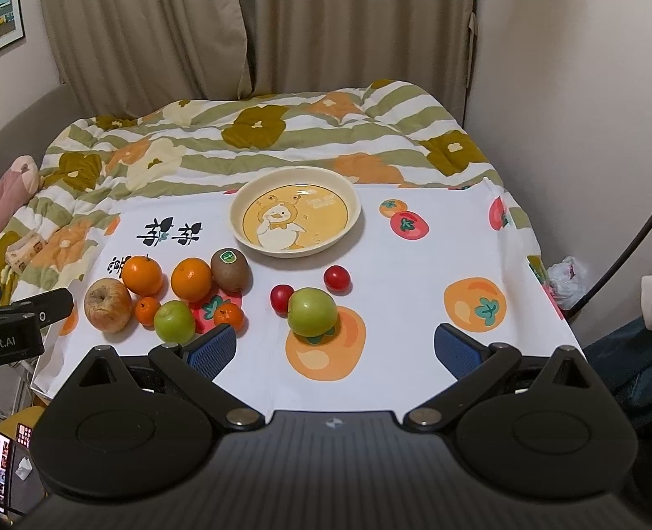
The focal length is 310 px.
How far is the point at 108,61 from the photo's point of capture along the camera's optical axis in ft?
3.428

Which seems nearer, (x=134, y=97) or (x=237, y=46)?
(x=237, y=46)

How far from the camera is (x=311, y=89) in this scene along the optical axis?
1.340 metres

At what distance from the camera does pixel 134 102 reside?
1294 millimetres

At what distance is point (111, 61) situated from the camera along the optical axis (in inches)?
41.35

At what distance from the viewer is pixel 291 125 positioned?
3.182ft

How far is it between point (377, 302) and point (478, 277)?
150 mm

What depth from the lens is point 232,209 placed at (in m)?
0.455

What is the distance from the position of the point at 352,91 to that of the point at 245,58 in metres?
0.507

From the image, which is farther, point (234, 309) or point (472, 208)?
point (472, 208)

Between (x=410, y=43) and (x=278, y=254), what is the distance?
4.387ft

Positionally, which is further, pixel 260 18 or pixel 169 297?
pixel 260 18

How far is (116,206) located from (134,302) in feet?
2.266

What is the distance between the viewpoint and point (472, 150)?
858mm

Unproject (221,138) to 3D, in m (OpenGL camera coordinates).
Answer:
(-0.387, 0.462, -1.032)

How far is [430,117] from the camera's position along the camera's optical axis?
1005 mm

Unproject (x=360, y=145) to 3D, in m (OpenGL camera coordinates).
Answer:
(0.107, 0.372, -0.913)

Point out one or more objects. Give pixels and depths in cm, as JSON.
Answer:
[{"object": "plastic bag", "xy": [571, 280], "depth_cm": 67.8}, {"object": "white printed cloth", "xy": [394, 263], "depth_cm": 41.9}, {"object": "empty cream duck plate", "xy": [244, 196], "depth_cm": 48.7}]
